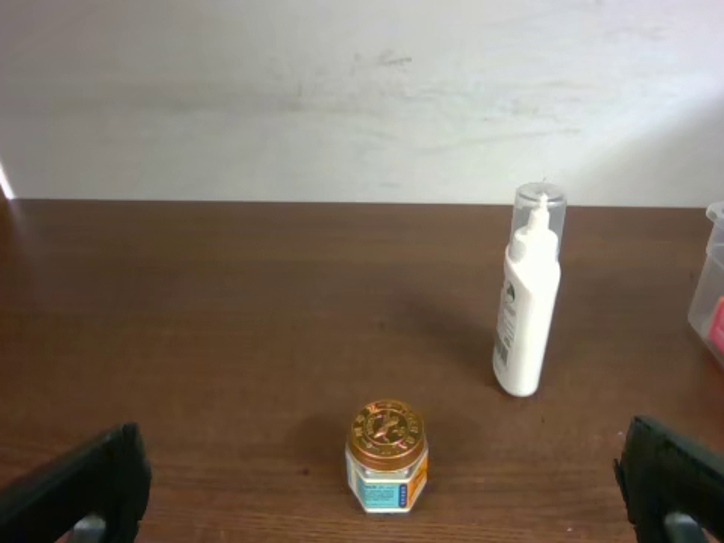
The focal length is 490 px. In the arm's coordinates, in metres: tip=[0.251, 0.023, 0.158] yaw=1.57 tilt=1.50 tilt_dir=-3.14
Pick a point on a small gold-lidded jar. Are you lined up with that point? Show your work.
Small gold-lidded jar: pixel (385, 453)
Spot straight below the gripper: below the picture
Offset right in the picture ≈ -0.004 m
Offset up in the picture ≈ 0.102 m
Picture right, in the arm's axes = (cos(yaw), sin(yaw)) = (cos(1.57), sin(1.57)) = (0.001, 1.000)
Picture up, in the arm's axes = (-sin(yaw), cos(yaw)) = (-1.000, 0.001)
Move = offset right * picture right + offset up * picture up = -0.004 * (0.001, 1.000) + 0.102 * (-1.000, 0.001) = (-0.102, -0.004) m
New position = tip + move = (0.251, 0.023) + (-0.102, -0.004) = (0.149, 0.019) m
Length of the move = sqrt((-0.102)^2 + (-0.004)^2) = 0.102 m
Lined up (within 0.02 m)? 0.102 >= 0.02, so no
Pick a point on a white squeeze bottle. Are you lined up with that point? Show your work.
White squeeze bottle: pixel (533, 273)
Spot straight below the gripper: below the picture
Offset right in the picture ≈ 0.084 m
Offset up in the picture ≈ 0.190 m
Picture right, in the arm's axes = (cos(yaw), sin(yaw)) = (cos(1.57), sin(1.57)) = (0.001, 1.000)
Picture up, in the arm's axes = (-sin(yaw), cos(yaw)) = (-1.000, 0.001)
Move = offset right * picture right + offset up * picture up = 0.084 * (0.001, 1.000) + 0.190 * (-1.000, 0.001) = (-0.190, 0.084) m
New position = tip + move = (0.251, 0.023) + (-0.190, 0.084) = (0.061, 0.107) m
Length of the move = sqrt((-0.190)^2 + 0.084^2) = 0.208 m
Lined up (within 0.02 m)? 0.208 >= 0.02, so no
